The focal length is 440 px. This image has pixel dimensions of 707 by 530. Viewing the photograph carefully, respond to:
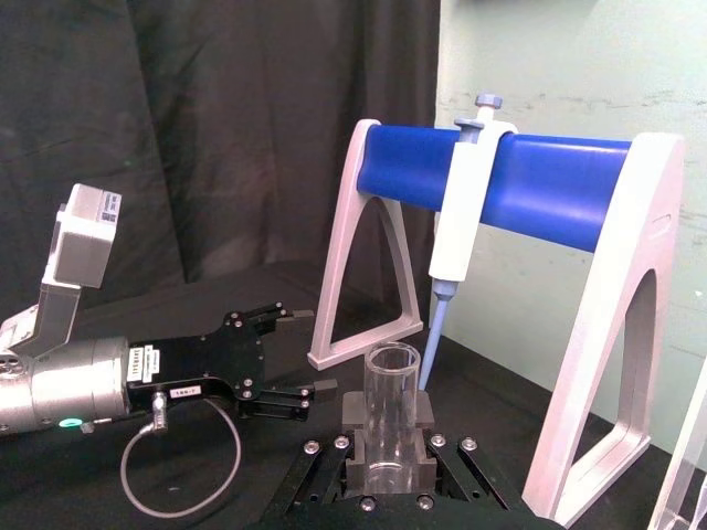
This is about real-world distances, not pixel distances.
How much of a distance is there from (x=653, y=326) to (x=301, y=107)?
0.630 metres

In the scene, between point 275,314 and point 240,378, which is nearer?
point 240,378

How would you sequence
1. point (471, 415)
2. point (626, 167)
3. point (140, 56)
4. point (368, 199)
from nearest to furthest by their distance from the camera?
1. point (626, 167)
2. point (471, 415)
3. point (368, 199)
4. point (140, 56)

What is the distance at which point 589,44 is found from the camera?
61.9 cm

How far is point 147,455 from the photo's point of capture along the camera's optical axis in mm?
394

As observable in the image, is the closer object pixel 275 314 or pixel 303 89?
pixel 275 314

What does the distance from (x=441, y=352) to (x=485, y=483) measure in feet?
1.435

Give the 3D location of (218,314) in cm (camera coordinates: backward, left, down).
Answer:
(-65.9, 20.4, 7.3)

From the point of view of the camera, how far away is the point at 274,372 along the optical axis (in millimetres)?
515

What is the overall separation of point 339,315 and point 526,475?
1.107 feet

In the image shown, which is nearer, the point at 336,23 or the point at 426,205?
the point at 426,205

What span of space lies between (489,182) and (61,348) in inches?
13.03

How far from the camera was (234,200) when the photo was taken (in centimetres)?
76.3

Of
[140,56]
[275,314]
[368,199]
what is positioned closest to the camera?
[275,314]

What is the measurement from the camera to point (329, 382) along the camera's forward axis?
34.3 cm

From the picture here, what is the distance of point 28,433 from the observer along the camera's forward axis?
424 mm

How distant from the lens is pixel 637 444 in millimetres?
377

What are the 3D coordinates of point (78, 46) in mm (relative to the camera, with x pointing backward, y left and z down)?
(-558, 355, -284)

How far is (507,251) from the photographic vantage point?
2.723 feet

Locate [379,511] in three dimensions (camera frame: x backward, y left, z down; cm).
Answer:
(-10.0, -0.6, 5.7)

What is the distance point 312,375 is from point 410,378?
387 millimetres

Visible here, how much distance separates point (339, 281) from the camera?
500 mm

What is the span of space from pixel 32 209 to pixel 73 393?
428 millimetres
